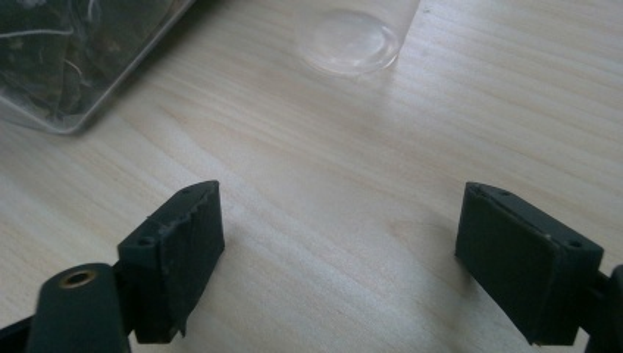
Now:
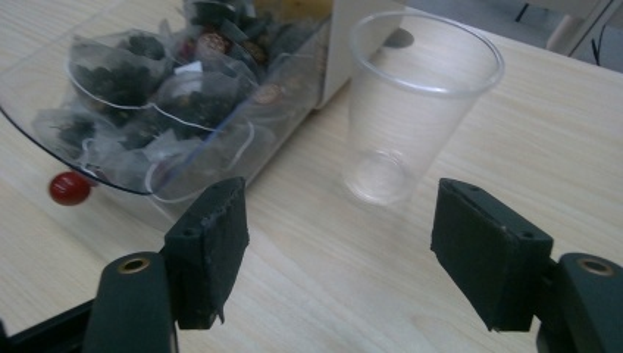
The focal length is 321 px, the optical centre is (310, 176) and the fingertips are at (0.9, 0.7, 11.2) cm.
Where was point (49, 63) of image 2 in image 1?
out of view
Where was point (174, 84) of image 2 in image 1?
out of view
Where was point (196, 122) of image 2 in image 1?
out of view
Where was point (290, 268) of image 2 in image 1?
[208, 165]
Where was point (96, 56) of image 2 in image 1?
out of view
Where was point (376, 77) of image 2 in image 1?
out of view
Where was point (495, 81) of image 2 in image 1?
out of view
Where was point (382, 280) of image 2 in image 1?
[347, 174]
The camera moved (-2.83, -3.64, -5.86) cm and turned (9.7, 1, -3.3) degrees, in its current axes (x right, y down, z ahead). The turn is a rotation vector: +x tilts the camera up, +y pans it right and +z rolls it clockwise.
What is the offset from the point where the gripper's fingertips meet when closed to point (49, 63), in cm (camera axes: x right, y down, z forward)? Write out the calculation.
Same point in image 1: out of view, so can't triangulate
Depth ≈ 17.4 cm
Right of the camera ≈ -14.4 cm
Down from the camera ≈ -6.2 cm
Offset = (right, down, depth) − fingertips = (-14.4, -6.2, 17.4) − (0.9, 0.7, 11.2) = (-15.3, -6.9, 6.2) cm
Between the fingers? no
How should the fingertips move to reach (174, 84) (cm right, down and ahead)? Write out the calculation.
Same point in image 1: out of view, so can't triangulate
Depth ≈ 16.7 cm
Right of the camera = (x − centre x) × depth / focal length = (174 − 310) × 16.7 / 321 = -7.1 cm
Down from the camera = (y − centre y) × depth / focal length = (84 − 176) × 16.7 / 321 = -4.8 cm
Offset = (right, down, depth) − fingertips = (-7.1, -4.8, 16.7) − (0.9, 0.7, 11.2) = (-8.0, -5.5, 5.5) cm
Between the fingers? no
